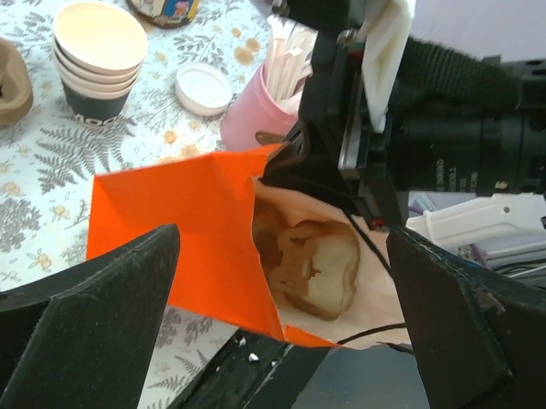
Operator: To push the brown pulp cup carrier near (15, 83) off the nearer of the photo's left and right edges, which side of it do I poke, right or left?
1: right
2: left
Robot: 1
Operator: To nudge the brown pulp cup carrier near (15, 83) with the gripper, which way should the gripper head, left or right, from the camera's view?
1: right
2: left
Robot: 2
